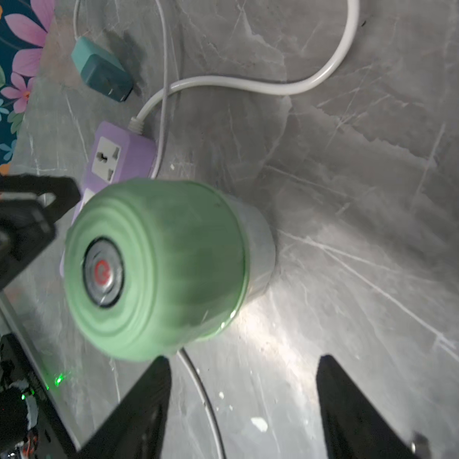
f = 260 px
which is closer to the gripper fingertips, the plug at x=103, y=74 or the purple power strip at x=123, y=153?

purple power strip

Is the straight-line distance from the robot's fingertips to the green grinder at most 80 mm? Answer yes or no.

yes

